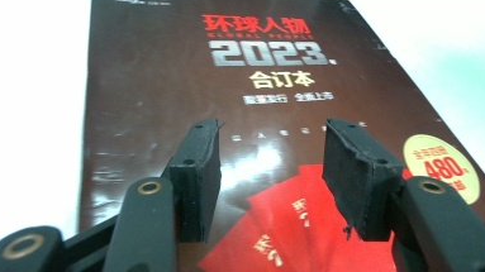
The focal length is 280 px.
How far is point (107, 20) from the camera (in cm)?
16.3
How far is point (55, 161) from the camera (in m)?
0.11
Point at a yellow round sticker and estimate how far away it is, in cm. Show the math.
Position in the image: (436, 161)
Edges: (404, 145), (479, 184)
Size in pixels = sqrt((479 - 404)**2 + (184 - 145)**2) = 85 px
Physical size ~ 4.6 cm
Depth = focal length * physical size / size in pixels = 280 * 4.6 / 85 = 15.2 cm
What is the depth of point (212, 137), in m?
0.09
